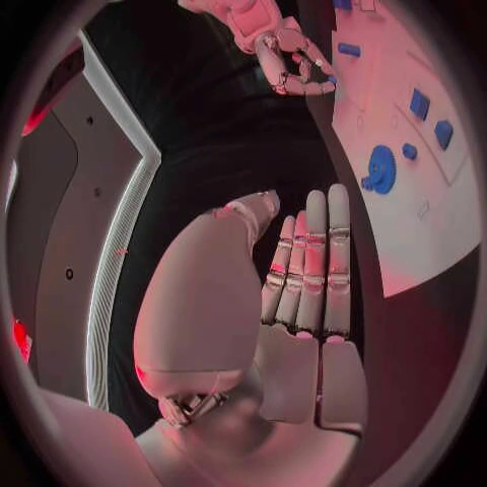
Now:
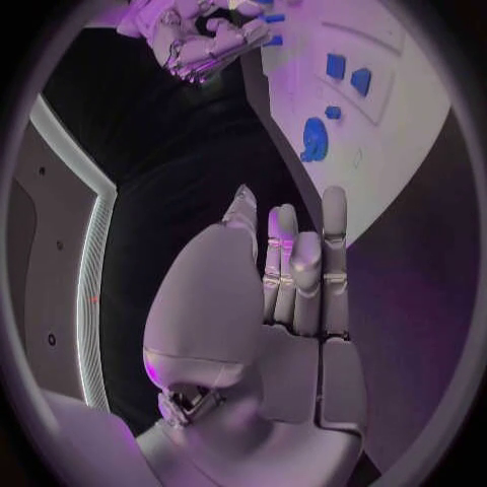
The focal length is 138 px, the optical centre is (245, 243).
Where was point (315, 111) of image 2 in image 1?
[386, 140]
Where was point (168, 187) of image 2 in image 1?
[213, 168]
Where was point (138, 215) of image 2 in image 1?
[178, 187]
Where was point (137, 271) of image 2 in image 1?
[167, 240]
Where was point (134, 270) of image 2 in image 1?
[164, 238]
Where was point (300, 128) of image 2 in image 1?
[366, 151]
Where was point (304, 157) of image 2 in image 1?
[365, 184]
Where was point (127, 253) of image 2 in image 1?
[161, 219]
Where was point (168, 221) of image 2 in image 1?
[207, 202]
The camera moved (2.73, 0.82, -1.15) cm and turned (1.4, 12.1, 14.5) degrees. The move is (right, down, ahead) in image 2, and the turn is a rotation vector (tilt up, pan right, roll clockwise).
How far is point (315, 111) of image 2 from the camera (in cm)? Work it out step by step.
Match in image 1: (386, 140)
Lens distortion: too large to triangulate
Depth by eye ≈ 15.9 cm
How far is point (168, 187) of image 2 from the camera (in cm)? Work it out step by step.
Match in image 1: (213, 168)
Lens distortion: too large to triangulate
Depth by eye ≈ 87.2 cm
